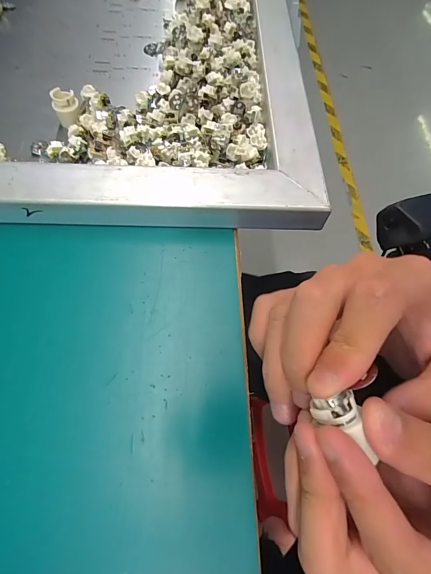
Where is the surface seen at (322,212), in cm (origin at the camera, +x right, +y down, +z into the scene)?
(7.7, -5.3, 23.5)

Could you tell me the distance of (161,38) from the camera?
35.9cm

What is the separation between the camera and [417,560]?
0.105 meters

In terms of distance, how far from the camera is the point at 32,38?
0.346 metres

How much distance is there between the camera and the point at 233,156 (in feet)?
0.886

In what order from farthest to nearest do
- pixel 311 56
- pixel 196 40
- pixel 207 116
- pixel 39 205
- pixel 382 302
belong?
pixel 311 56 → pixel 196 40 → pixel 207 116 → pixel 39 205 → pixel 382 302

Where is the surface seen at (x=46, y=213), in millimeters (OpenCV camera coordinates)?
(-120, -53, 234)

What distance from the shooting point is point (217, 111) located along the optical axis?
290mm

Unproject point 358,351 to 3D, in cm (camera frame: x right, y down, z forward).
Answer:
(5.3, 2.4, 12.2)

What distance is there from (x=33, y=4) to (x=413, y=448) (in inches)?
21.23

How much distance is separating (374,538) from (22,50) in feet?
1.534

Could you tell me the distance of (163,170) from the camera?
0.242 metres

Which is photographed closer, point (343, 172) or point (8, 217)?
point (8, 217)

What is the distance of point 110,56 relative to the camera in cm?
34.3

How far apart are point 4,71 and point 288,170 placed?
0.974 feet

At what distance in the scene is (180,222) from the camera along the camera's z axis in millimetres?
246

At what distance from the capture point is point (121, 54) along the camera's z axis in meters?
0.346

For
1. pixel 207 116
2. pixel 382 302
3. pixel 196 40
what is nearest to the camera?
pixel 382 302

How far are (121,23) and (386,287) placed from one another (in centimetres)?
42.6

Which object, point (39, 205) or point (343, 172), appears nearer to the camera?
point (39, 205)

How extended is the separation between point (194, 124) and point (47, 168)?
0.415 ft

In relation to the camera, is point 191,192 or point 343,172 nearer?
point 191,192

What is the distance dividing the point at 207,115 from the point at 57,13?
9.82 inches
